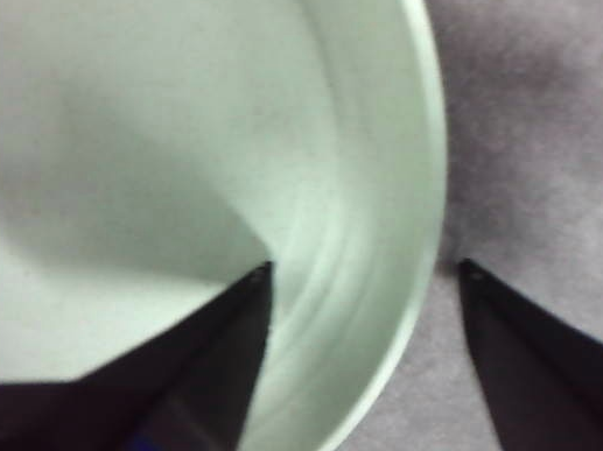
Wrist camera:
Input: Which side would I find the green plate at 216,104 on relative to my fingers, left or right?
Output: Pretty sure it's left.
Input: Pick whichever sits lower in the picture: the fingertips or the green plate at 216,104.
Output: The fingertips are lower in the picture.
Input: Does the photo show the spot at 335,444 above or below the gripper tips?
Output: In the photo, the spot at 335,444 is below the gripper tips.
